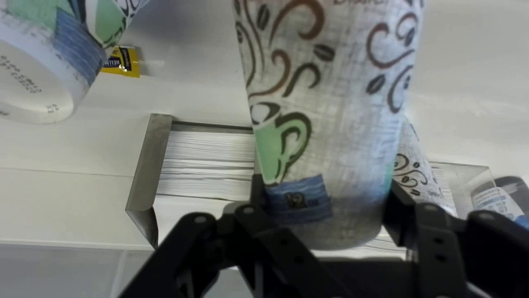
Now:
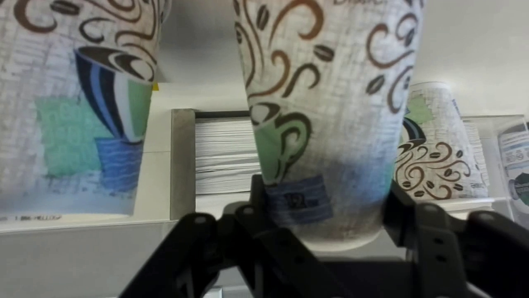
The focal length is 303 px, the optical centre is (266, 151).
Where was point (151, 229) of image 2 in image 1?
[105, 256]
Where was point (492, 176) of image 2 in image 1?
hidden
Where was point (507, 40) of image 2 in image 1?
[445, 60]
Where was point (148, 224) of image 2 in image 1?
[105, 251]
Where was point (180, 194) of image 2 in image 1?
[140, 187]
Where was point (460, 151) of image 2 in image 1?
[417, 163]
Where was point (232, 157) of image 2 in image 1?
[200, 164]
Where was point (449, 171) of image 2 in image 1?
[406, 178]
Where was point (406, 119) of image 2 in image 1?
hidden
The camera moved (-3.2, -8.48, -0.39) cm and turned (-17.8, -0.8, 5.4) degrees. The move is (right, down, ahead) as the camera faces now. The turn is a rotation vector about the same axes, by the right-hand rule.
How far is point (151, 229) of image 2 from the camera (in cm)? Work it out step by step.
Match in image 1: (105, 256)
Lens distortion: small
With the camera's turn undone = (105, 256) rotated by (17.8, 0.8, -5.4) degrees = (126, 171)
Shift in y = 171 - 229 = -58 px
Pixels from centre = 171 - 151 = 20 px
Depth = (focal length × move down - pixels from centre × move ahead) / shift = (303 × (-8.48) - 20 × (-0.39)) / (-58) = (-2569.44 - (-7.8)) / (-58) = -2561.64 / (-58) = 44.2 cm
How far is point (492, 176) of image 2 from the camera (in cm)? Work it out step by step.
Match in image 1: hidden, so can't triangulate
Estimated depth ≈ 45.4 cm
